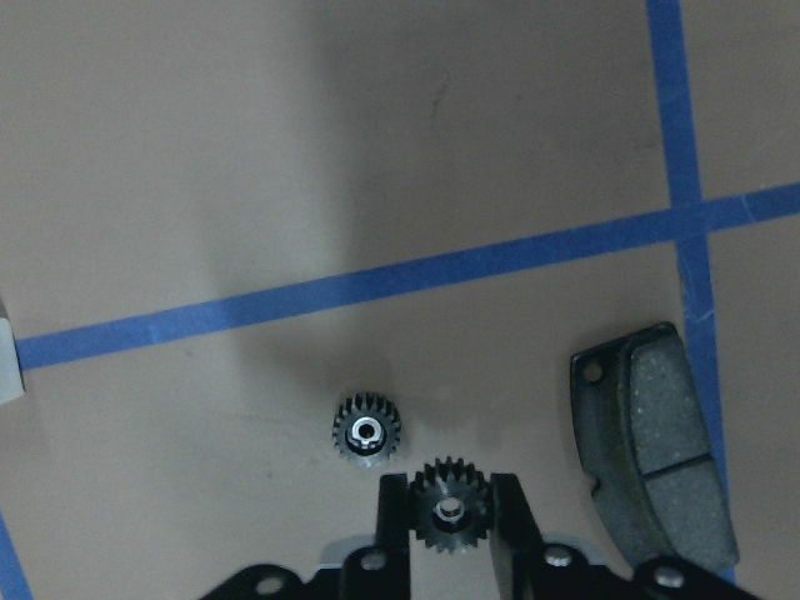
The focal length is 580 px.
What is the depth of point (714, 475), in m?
0.188
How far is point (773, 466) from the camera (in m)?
0.200
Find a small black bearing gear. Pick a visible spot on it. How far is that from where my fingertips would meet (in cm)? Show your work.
Where the fingertips would meet: pixel (448, 510), depth ≈ 16.0 cm
Small black bearing gear: pixel (368, 419), depth ≈ 18.3 cm
Ahead = object depth − fingertip depth = 18.3 − 16.0 = 2.3 cm
Right of the fingertips ≈ -2.4 cm
Down from the fingertips ≈ -2.0 cm
Total distance = √(ahead² + right² + down²) = √(2.3² + (-2.4)² + (-2.0)²) = 3.9 cm
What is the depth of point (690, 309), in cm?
18.7
